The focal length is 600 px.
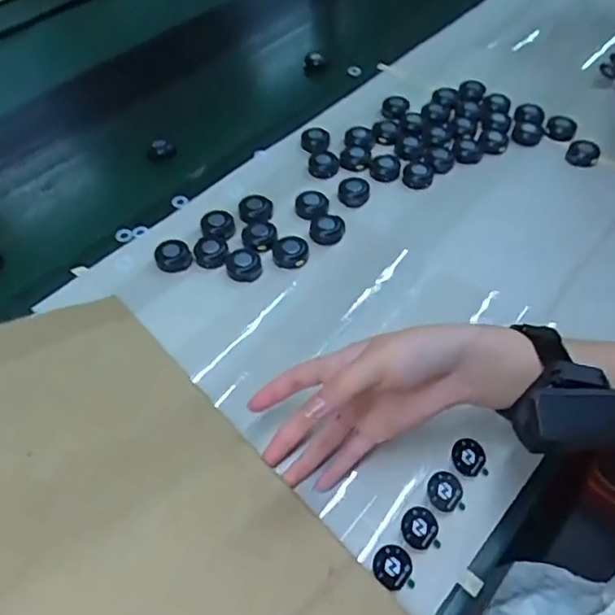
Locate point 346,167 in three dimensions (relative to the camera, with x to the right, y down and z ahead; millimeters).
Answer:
(37, -135, 577)

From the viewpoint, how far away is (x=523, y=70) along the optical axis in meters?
0.72

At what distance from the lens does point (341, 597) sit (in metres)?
0.33

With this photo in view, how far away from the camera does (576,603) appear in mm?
422

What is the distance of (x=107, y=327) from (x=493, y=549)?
0.30m

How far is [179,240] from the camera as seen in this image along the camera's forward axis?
516 millimetres

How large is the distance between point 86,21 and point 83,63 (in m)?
0.10

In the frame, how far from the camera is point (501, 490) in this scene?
389mm

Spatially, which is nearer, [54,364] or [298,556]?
[298,556]

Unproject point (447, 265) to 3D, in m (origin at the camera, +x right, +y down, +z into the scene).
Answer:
(0.124, -0.037, 0.527)

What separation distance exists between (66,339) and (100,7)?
0.90m

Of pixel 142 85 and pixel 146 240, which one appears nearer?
pixel 146 240

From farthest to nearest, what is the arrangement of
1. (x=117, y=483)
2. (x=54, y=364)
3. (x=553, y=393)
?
1. (x=54, y=364)
2. (x=117, y=483)
3. (x=553, y=393)

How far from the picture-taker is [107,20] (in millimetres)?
1109

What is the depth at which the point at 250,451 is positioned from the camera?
0.40 m

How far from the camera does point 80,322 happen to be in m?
0.44

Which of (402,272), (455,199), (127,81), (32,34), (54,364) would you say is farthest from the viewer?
(127,81)

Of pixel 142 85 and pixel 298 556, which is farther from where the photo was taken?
pixel 142 85

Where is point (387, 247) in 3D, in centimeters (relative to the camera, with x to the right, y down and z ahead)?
(7.0, -5.2, 51.9)

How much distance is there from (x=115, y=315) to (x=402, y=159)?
31.1 centimetres

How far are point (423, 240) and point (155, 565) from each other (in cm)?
34.5

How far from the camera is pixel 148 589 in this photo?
308 mm

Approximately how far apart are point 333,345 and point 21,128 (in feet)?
3.71
